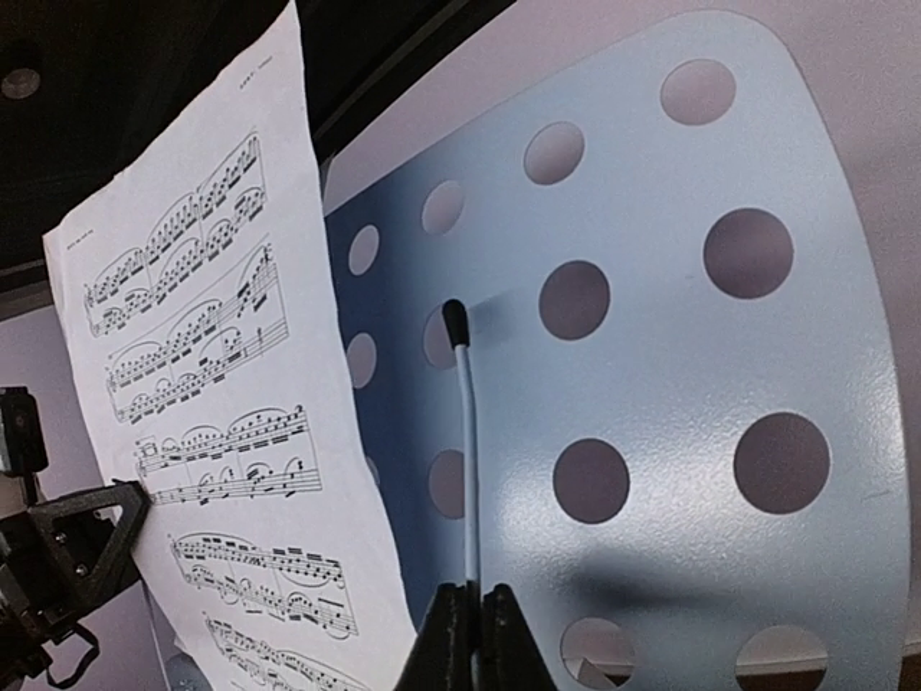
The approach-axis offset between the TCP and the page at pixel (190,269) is 0.107 m.
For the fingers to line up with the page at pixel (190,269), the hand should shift 0.113 m left.
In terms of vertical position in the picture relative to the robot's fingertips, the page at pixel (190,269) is further up.
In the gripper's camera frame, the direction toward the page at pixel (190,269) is up.
